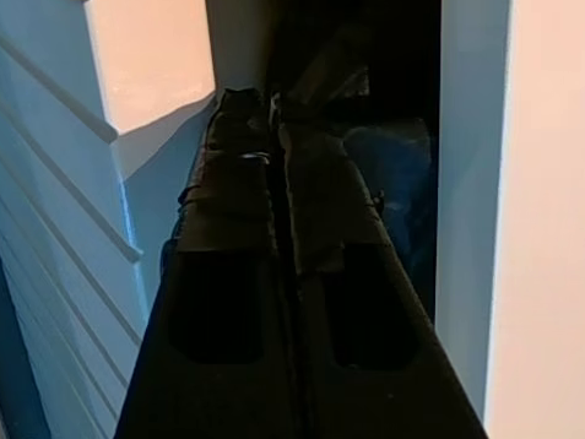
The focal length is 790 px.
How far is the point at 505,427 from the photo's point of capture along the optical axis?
0.663ft

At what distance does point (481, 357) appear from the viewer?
187 millimetres

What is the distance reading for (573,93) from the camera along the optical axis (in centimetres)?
16.3

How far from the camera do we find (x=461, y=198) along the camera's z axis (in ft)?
0.56

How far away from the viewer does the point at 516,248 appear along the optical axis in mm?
174

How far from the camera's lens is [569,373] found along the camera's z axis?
0.692ft

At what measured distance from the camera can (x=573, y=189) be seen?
17.7cm
